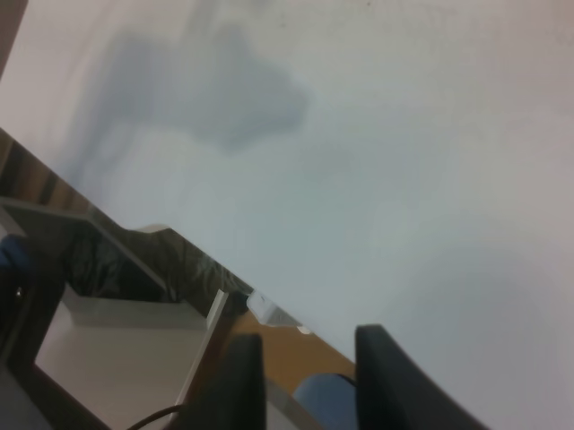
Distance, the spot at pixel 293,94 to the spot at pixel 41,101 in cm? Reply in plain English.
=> Straight-line distance, the spot at pixel 293,94 to the spot at pixel 41,101: 27.3 cm.
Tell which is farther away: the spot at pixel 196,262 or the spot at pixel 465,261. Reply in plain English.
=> Measured from the camera, the farther of the spot at pixel 196,262 and the spot at pixel 465,261 is the spot at pixel 196,262.
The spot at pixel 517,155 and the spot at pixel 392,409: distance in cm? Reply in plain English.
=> In the real scene, the spot at pixel 517,155 and the spot at pixel 392,409 are separated by 14.2 cm, point to point.
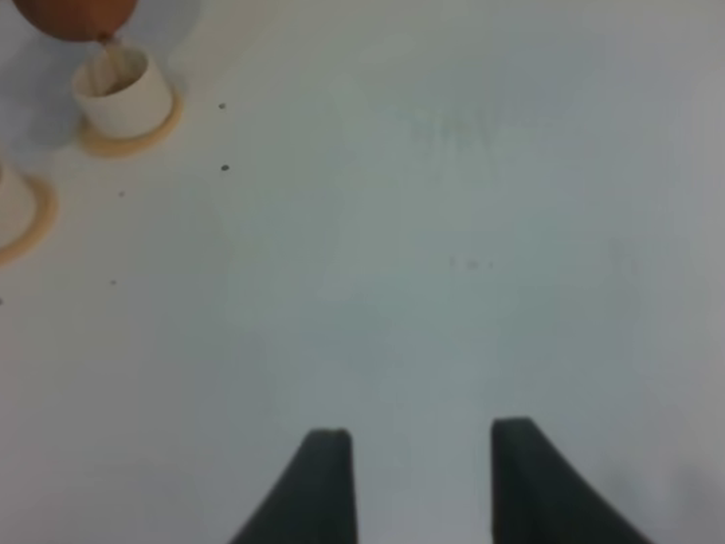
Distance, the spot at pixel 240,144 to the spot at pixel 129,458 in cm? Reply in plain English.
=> Straight-line distance, the spot at pixel 240,144 to the spot at pixel 129,458: 18.4 cm.
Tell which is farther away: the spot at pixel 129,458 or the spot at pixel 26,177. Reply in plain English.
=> Measured from the camera, the farther of the spot at pixel 129,458 and the spot at pixel 26,177 is the spot at pixel 26,177.
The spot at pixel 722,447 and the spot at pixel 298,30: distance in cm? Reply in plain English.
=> In the real scene, the spot at pixel 722,447 and the spot at pixel 298,30 are separated by 34.2 cm, point to point.
